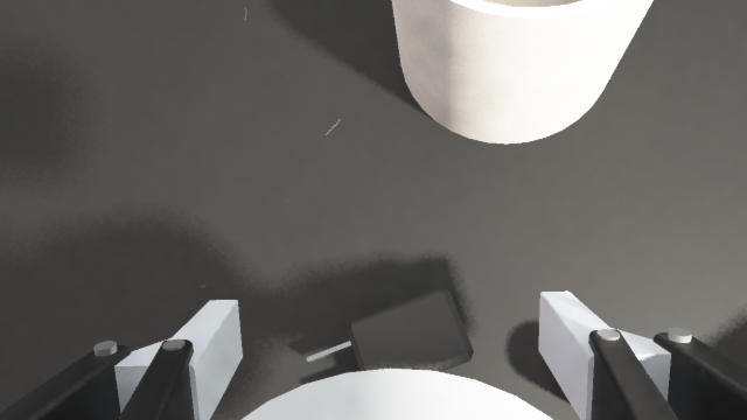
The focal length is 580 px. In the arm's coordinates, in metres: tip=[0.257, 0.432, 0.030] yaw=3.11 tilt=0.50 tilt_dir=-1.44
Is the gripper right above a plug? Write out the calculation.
Plug: pixel (409, 336)
Going straight down, the gripper lands at: (397, 332)
Offset right in the picture ≈ 0.004 m
Offset up in the picture ≈ -0.001 m
Picture right, in the arm's axes = (cos(yaw), sin(yaw)) = (cos(3.11), sin(3.11)) = (-1.000, 0.032)
Picture up, in the arm's axes = (-sin(yaw), cos(yaw)) = (-0.032, -1.000)
Move = offset right × picture right + offset up × picture up = 0.004 × (-1.000, 0.032) + (-0.001) × (-0.032, -1.000) = (-0.004, 0.001) m
Target = tip + move = (0.257, 0.432) + (-0.004, 0.001) = (0.253, 0.433) m
Distance to move = √((-0.004)² + 0.001²) = 0.004 m
Lined up (within 0.02 m)? 0.004 < 0.02, so yes
